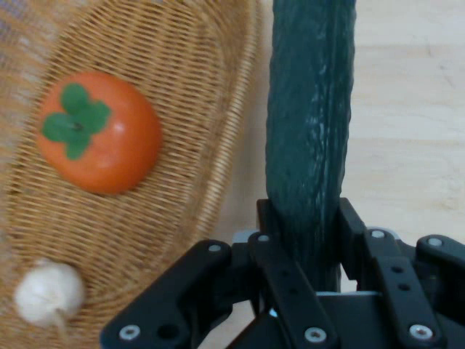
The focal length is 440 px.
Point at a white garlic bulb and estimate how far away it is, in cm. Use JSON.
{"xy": [47, 292], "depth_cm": 31.6}
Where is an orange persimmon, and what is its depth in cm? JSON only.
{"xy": [99, 130], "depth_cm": 30.1}
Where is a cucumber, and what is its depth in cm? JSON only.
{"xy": [309, 123], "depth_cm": 16.6}
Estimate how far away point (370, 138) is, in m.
0.32
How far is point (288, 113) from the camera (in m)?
0.17
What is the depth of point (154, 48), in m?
0.36
